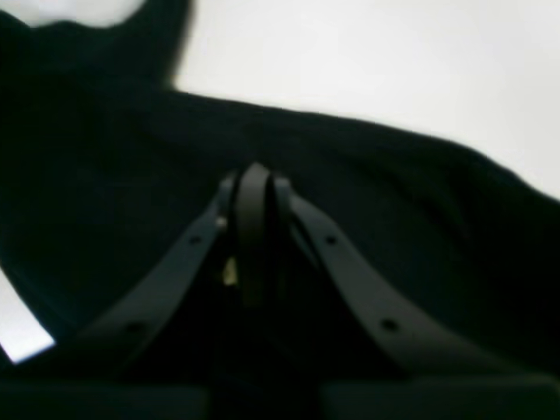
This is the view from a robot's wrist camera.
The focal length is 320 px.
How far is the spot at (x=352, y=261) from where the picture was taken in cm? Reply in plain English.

It's 7.7 cm away.

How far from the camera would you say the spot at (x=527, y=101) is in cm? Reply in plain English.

It's about 14.0 cm away.

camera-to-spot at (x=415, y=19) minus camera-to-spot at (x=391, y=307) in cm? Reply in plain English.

It's 9.2 cm farther away.

